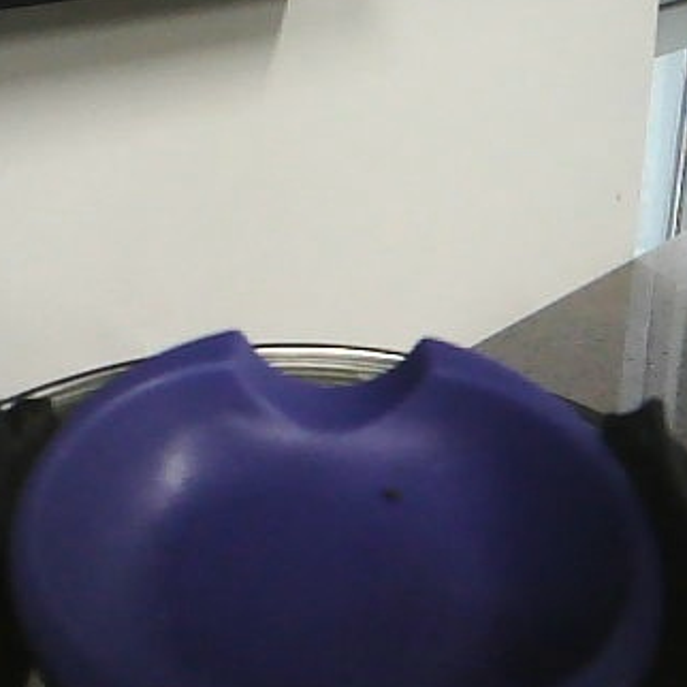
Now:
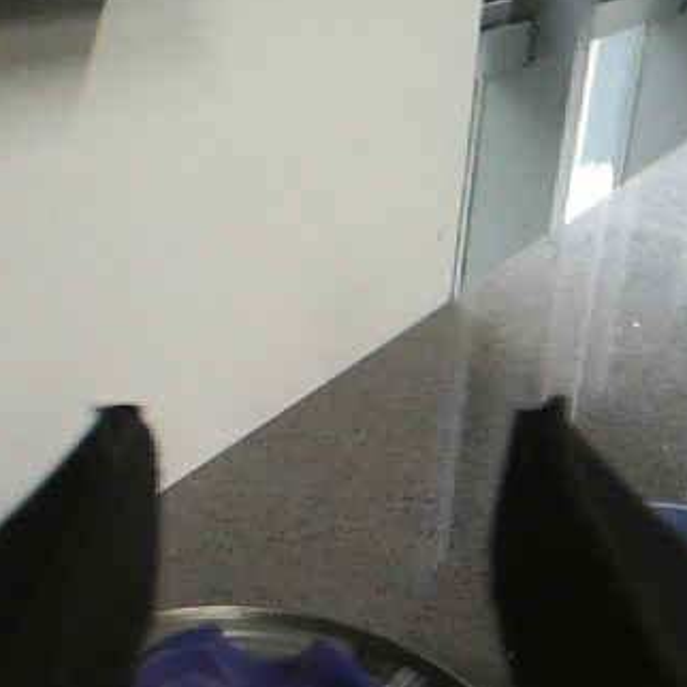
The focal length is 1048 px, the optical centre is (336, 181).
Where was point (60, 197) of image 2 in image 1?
[257, 151]
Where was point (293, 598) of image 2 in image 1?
hidden
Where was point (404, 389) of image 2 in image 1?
[578, 337]
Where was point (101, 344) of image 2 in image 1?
[293, 277]
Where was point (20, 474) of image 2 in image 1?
hidden
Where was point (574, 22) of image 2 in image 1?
out of view
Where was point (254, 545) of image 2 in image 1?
hidden
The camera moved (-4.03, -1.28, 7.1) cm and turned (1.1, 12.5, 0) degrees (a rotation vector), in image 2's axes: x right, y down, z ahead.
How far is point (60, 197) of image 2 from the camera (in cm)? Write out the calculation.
Same point in image 1: (257, 151)
Lens distortion: small
With the camera's turn undone = (257, 151) rotated by (-1.1, -12.5, 0) degrees = (19, 170)
Shift in x = 19 − 60 = -41 px
Pixels from centre = 19 − 336 = -317 px
Depth = (focal length × move right − pixels from centre × move ahead) / shift = (1048 × (-4.03) − (-317) × 7.1) / (-41) = (-4223.44 − (-2250.7)) / (-41) = -1972.74 / (-41) = 48.1 cm
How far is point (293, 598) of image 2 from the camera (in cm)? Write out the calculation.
Same point in image 1: hidden, so can't triangulate
Estimated depth ≈ 52.9 cm
